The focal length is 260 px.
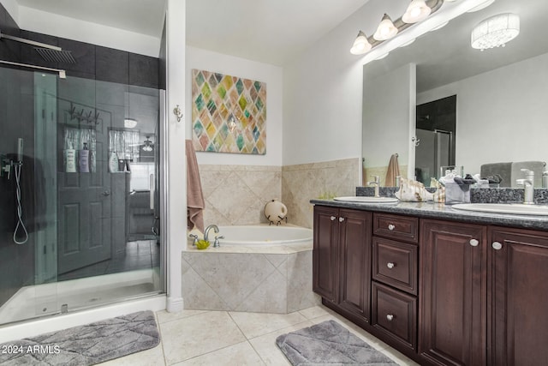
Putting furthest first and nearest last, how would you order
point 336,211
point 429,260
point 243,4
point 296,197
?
1. point 296,197
2. point 243,4
3. point 336,211
4. point 429,260

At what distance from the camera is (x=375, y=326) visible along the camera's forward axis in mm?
1690

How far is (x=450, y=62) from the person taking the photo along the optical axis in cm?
182

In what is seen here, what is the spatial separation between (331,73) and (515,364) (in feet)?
8.42

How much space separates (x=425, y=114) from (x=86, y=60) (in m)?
3.11

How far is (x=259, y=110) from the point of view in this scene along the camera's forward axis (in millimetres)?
3484

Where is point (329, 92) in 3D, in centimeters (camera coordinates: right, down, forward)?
(59, -97, 280)

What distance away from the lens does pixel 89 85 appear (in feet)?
7.27

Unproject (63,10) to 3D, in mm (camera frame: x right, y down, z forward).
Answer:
(-1988, -1628, 2480)

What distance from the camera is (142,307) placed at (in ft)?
6.88

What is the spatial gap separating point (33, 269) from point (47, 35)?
2127 millimetres

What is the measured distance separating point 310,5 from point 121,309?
3.01 metres

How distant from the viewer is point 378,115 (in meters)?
2.31

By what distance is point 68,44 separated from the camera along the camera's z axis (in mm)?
2531

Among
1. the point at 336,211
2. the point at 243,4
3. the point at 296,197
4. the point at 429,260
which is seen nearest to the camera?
the point at 429,260

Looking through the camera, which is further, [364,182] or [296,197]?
[296,197]

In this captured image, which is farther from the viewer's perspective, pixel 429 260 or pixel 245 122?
pixel 245 122

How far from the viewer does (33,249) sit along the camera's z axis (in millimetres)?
2088

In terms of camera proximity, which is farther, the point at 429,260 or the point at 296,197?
the point at 296,197

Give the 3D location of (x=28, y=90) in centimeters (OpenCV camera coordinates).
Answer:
(-196, -74, 209)

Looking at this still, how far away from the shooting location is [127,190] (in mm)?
2277

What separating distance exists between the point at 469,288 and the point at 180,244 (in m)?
1.94

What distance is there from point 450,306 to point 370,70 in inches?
77.0
